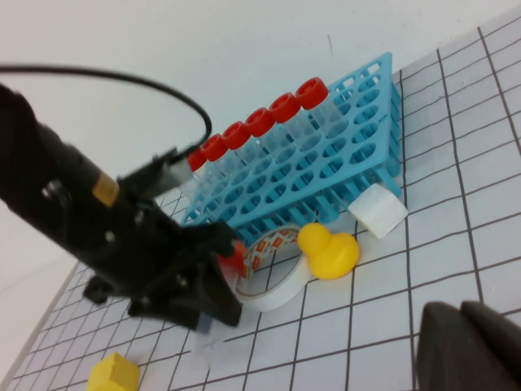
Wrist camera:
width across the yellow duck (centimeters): 4.2
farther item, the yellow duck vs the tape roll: tape roll
